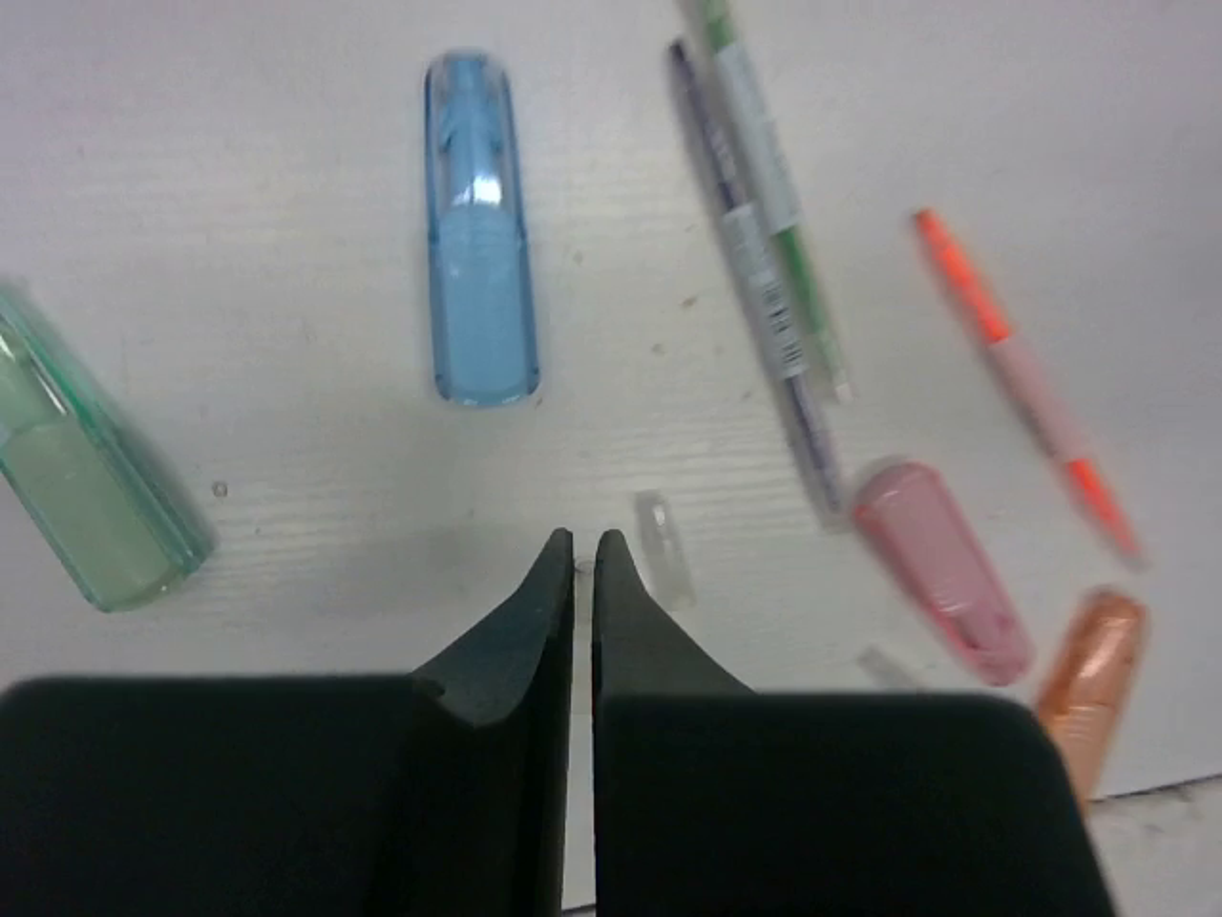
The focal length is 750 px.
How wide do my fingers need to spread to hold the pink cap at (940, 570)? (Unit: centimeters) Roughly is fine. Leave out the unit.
3
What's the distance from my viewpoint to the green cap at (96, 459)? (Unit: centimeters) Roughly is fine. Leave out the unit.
18
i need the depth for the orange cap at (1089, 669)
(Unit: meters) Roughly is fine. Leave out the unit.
0.25
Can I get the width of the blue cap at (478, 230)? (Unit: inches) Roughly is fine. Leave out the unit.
1
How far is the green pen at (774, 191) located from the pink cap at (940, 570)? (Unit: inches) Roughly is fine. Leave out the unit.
5
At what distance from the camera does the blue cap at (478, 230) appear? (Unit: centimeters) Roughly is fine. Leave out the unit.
18
